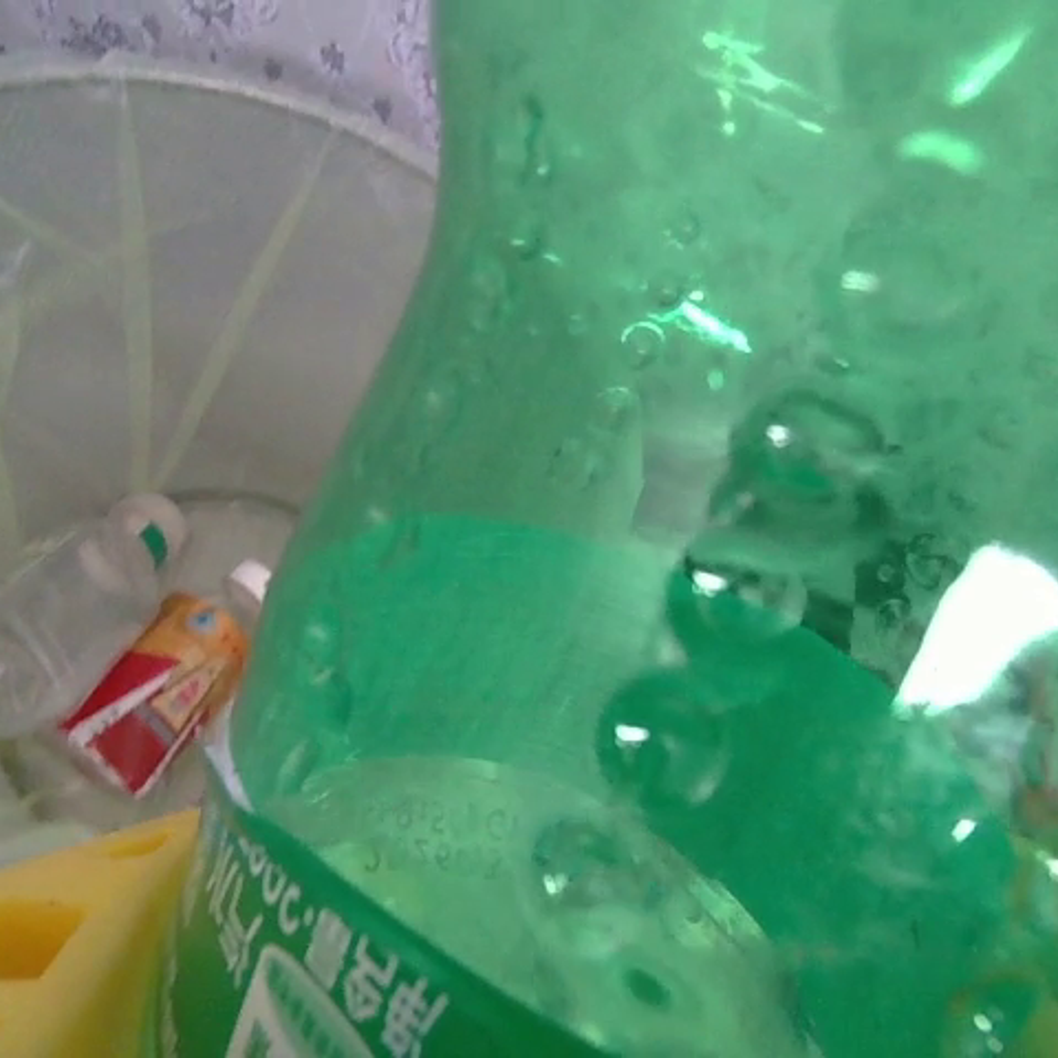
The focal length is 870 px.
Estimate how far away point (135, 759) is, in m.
0.414
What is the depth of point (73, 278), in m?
0.336
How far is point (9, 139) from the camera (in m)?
0.279
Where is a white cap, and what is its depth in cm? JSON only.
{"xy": [239, 594], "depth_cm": 48.4}
